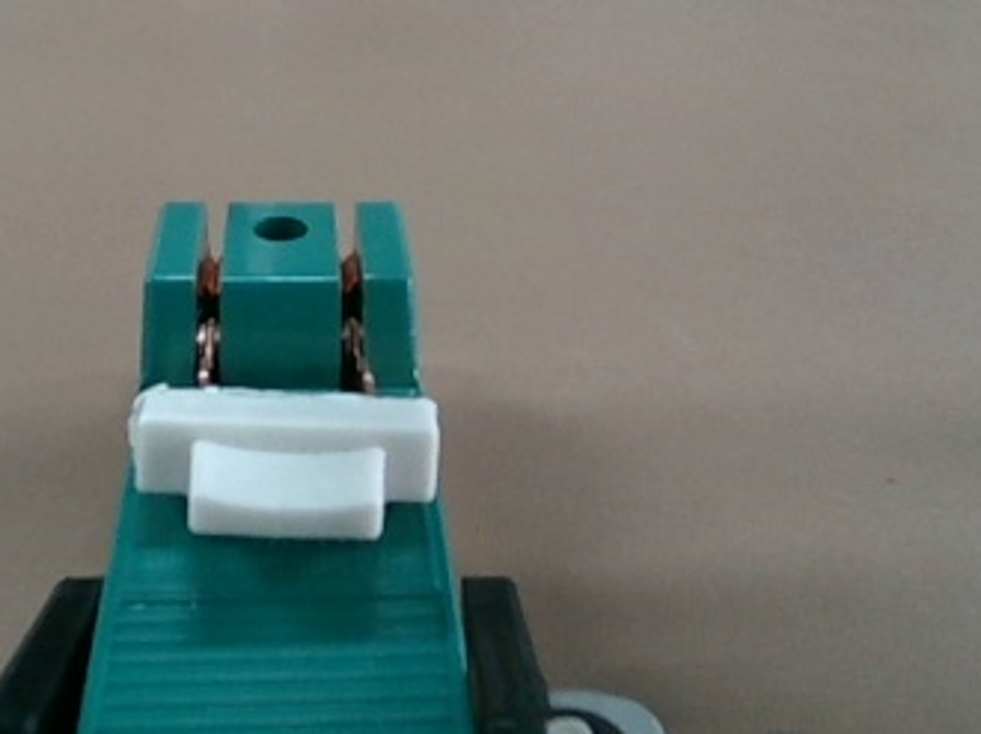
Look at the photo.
- the load switch at 274,637 distance (gripper tips) (cm): 4
